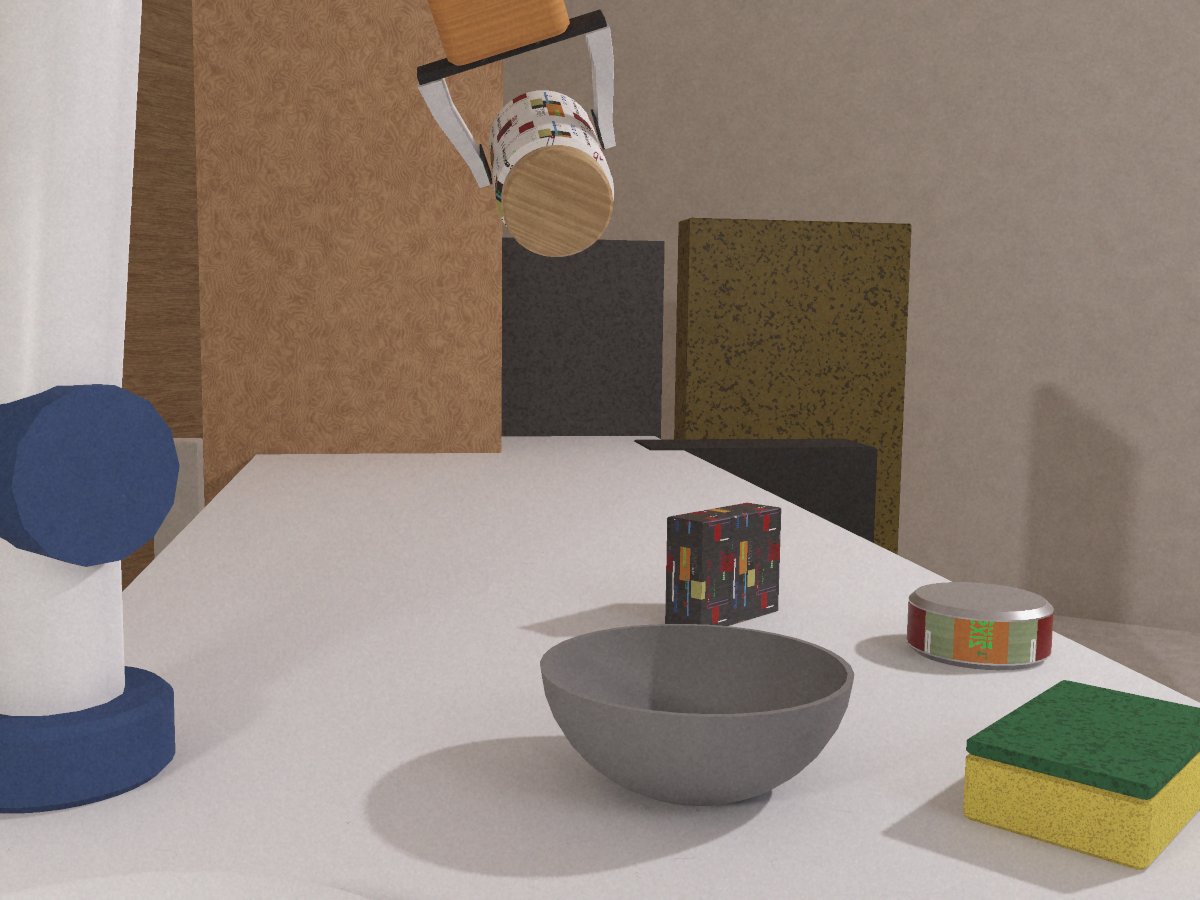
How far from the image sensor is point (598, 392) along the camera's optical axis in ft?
6.50

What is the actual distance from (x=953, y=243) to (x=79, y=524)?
3659 mm

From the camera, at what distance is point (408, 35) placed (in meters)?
1.65

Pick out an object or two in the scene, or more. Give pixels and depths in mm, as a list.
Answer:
- bowl (696, 685): 580 mm
- sponge (1088, 772): 453 mm

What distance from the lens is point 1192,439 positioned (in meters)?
3.54

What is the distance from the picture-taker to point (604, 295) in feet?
6.45

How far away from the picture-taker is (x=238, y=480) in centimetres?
142.1

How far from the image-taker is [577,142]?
0.73 m

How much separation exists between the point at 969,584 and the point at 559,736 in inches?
12.59

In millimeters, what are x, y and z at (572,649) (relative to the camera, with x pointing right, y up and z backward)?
(-13, -93, -556)

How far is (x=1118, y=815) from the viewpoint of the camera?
1.466 ft

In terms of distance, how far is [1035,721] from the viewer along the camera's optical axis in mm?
508

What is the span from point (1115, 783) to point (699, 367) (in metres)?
2.58

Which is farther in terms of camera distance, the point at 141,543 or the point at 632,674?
the point at 632,674

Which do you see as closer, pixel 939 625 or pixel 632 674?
pixel 632 674

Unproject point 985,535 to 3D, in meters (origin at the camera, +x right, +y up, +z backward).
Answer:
(1.248, -0.277, -3.852)

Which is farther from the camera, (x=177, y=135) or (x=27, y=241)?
(x=177, y=135)

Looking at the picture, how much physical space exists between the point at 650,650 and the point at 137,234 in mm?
3513
